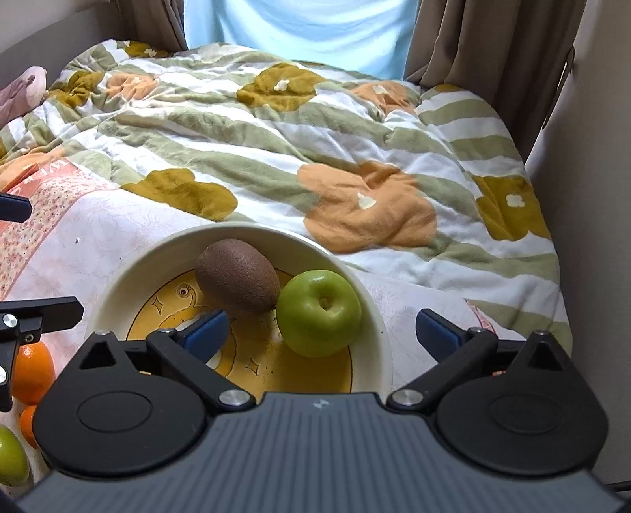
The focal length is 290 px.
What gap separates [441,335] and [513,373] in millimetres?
48

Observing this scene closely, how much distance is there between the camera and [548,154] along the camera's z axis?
82.1cm

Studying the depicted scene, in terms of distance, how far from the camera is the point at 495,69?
0.767 metres

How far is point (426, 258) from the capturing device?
0.494m

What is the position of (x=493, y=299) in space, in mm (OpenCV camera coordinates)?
(283, 92, 412)

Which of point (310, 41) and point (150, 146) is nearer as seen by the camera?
point (150, 146)

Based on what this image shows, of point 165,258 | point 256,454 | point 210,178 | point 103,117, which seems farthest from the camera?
point 103,117

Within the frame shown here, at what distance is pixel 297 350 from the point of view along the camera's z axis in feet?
0.542

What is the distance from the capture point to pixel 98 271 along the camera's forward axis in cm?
21.2

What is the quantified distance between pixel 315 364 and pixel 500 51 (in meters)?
1.105

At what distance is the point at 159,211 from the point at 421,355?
28.7 centimetres

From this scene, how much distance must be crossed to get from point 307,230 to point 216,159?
0.273m

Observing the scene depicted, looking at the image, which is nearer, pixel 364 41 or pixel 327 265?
pixel 327 265

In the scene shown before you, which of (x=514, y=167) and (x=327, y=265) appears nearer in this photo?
(x=327, y=265)

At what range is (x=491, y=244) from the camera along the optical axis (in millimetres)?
516

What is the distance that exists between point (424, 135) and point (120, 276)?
67.5 cm

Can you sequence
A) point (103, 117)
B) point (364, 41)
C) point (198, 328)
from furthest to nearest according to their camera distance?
point (364, 41) > point (103, 117) > point (198, 328)

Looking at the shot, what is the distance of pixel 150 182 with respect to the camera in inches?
21.85

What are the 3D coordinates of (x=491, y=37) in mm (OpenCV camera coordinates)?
(576, -687, 674)

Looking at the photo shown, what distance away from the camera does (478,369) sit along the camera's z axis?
71 mm

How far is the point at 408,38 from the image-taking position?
100.1 centimetres

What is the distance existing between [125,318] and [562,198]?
1110 millimetres

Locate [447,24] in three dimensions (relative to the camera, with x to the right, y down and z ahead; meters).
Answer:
(0.417, -0.708, 0.691)
